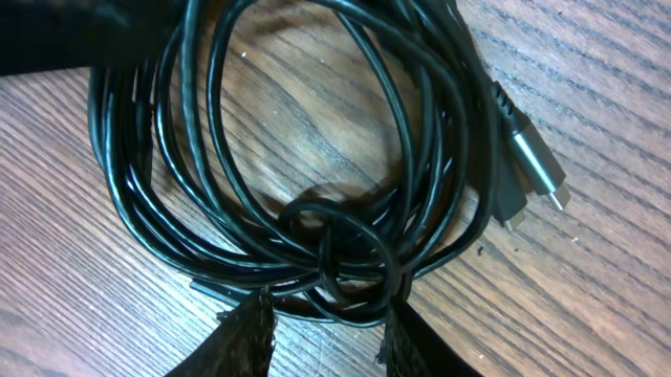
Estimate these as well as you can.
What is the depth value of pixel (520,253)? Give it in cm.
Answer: Pixel (520,253) sits about 12.2 cm away.
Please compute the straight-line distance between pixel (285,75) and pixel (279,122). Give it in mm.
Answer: roughly 17 mm
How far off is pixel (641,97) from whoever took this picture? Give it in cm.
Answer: That's 10.9 cm.
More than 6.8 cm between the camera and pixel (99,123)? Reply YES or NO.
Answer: YES.
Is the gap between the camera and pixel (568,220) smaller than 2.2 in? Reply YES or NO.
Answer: NO.
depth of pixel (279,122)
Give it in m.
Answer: 0.126 m, roughly.
